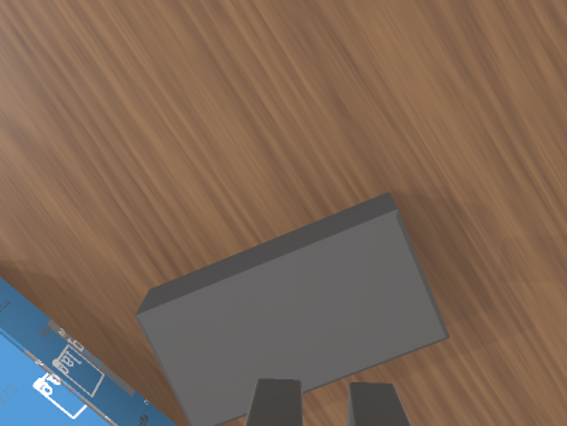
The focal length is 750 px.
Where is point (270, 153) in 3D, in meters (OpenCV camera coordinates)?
(-0.004, -0.020, 0.247)

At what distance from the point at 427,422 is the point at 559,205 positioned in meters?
0.089

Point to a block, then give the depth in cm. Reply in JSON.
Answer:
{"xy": [293, 312], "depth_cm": 23.3}

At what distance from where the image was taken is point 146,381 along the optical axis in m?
0.269

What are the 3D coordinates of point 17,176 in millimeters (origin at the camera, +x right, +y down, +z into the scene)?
(-89, -12, 251)

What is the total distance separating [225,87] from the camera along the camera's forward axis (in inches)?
9.52

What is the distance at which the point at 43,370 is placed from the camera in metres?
0.241

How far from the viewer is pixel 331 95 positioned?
0.242 m

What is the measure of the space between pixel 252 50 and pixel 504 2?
80 millimetres

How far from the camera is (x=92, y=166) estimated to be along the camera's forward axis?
249mm

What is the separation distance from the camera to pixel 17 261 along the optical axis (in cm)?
25.8

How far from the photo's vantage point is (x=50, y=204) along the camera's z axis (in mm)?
253

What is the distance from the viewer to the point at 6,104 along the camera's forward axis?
9.63 inches
